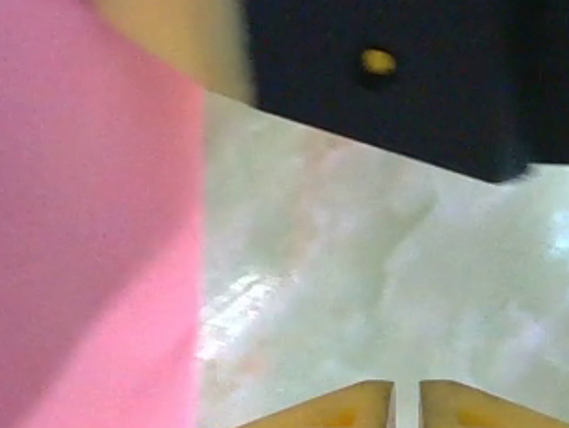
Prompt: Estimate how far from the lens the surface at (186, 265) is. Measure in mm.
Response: Depth: 133 millimetres.

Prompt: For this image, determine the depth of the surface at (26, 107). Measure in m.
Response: The surface at (26, 107) sits about 0.115 metres away.

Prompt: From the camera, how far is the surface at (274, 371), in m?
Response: 0.147 metres, roughly.

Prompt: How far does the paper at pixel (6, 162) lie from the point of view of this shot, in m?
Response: That's 0.115 metres.

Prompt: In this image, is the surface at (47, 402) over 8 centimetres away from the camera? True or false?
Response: True

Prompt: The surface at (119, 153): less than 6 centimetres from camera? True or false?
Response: False

